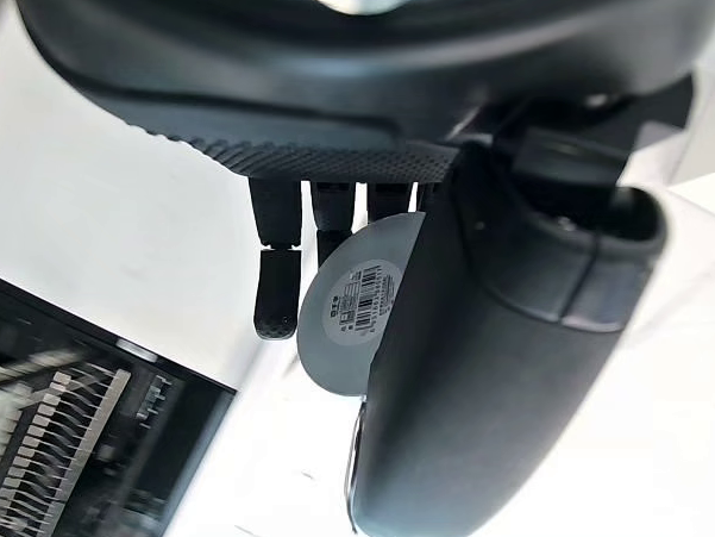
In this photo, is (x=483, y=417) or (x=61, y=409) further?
(x=61, y=409)

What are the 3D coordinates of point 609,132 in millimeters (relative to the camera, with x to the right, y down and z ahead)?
(32, -17, 45)

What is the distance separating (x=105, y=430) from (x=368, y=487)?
746 mm

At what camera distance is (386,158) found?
8.2cm

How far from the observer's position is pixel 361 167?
91 millimetres

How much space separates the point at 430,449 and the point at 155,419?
704 mm

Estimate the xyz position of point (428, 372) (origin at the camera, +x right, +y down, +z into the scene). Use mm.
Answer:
(11, 16, 52)

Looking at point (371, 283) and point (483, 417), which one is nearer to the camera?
point (483, 417)

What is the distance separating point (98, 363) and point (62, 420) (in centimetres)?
12.5

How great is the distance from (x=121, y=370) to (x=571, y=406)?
72.7 cm

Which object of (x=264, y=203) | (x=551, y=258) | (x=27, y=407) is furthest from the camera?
(x=27, y=407)

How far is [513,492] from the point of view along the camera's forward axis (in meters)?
0.06

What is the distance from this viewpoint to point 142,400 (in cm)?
61.4

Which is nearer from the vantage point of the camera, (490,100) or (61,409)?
(490,100)

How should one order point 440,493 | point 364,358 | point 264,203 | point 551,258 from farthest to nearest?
point 264,203 → point 364,358 → point 440,493 → point 551,258

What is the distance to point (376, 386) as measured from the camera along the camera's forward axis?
0.210ft

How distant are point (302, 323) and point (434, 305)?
0.08 metres

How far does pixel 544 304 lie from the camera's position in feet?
0.14

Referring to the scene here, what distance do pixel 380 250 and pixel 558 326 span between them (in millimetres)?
77

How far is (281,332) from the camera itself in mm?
142

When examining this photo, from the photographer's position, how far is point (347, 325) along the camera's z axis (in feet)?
0.37

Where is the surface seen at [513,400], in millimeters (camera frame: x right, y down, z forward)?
(23, 19, 51)

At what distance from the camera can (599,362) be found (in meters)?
0.05
